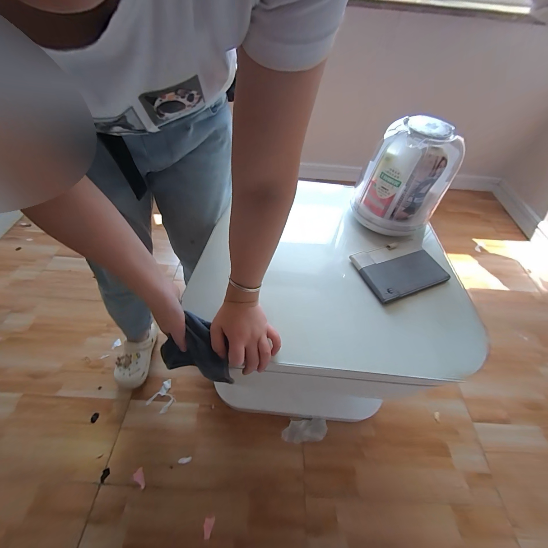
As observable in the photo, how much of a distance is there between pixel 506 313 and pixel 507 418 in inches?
18.38

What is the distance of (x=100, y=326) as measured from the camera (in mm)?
991

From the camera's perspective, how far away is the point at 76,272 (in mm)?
1140

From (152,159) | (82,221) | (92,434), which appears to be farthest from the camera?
(92,434)

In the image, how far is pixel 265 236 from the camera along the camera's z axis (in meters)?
0.355

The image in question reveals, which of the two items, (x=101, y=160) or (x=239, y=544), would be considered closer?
(x=101, y=160)

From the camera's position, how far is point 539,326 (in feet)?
3.425

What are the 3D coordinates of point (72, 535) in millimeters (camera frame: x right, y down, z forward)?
(-518, 673, 654)

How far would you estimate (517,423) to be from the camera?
0.827m

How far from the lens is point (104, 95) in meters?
0.201

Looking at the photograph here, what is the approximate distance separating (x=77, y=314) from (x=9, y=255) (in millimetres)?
533

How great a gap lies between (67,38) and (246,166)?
0.173 m

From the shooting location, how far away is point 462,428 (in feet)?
2.700

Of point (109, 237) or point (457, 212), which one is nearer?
point (109, 237)

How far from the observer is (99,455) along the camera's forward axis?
0.755 meters

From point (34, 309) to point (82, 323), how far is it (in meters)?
0.207

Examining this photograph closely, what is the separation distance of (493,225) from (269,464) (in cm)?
159.5

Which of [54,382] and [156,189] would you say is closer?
[156,189]

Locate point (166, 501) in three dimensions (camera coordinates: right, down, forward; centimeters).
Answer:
(-29.4, 62.1, 69.3)

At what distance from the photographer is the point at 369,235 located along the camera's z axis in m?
0.608

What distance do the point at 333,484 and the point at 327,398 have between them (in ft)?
0.783

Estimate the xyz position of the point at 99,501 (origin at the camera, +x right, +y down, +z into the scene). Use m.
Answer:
(-0.477, 0.623, 0.695)

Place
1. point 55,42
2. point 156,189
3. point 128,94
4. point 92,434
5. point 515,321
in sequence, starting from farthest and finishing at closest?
point 515,321, point 92,434, point 156,189, point 128,94, point 55,42
